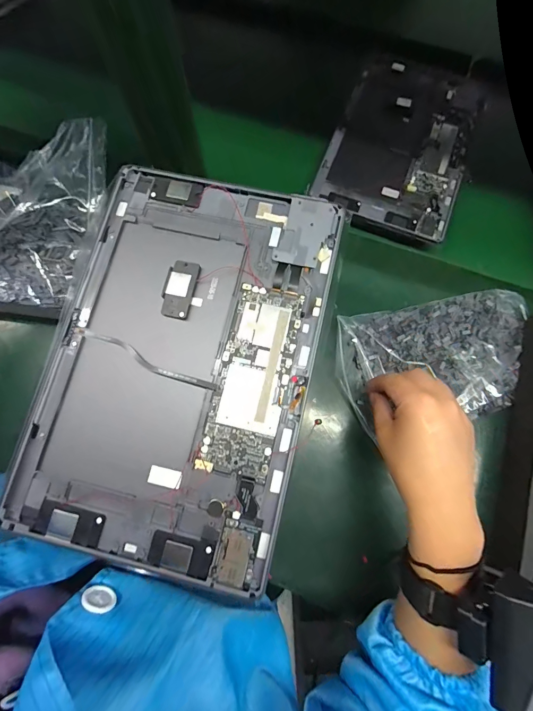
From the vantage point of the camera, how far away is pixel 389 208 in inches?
16.05

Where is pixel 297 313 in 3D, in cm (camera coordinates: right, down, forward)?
(2.1, -2.8, 22.7)

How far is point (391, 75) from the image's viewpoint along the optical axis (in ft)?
1.53

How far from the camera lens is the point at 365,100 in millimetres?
455

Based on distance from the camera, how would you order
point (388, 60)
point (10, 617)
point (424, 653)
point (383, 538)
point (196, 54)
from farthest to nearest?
1. point (196, 54)
2. point (388, 60)
3. point (383, 538)
4. point (424, 653)
5. point (10, 617)

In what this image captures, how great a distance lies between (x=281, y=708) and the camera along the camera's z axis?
8.91 inches

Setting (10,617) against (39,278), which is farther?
(39,278)

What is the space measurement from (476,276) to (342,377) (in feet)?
0.69

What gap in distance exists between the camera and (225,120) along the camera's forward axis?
0.47 meters

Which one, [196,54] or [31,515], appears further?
[196,54]

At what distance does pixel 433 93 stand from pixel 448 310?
1.038ft

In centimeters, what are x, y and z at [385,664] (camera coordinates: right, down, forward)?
(8.4, 21.7, 23.9)

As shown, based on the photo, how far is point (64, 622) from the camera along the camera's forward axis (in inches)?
7.37

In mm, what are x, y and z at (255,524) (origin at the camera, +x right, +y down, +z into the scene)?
(-7, 101, 202)

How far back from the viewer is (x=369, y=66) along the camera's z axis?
470mm

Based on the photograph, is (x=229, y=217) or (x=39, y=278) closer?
(x=229, y=217)

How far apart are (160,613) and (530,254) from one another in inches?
20.23

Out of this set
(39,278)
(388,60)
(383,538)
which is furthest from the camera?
(388,60)

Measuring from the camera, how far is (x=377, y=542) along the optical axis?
336mm

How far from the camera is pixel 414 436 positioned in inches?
10.15

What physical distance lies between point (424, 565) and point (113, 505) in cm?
21.4

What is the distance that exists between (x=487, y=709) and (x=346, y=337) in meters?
0.30

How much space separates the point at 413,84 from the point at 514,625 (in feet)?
1.95
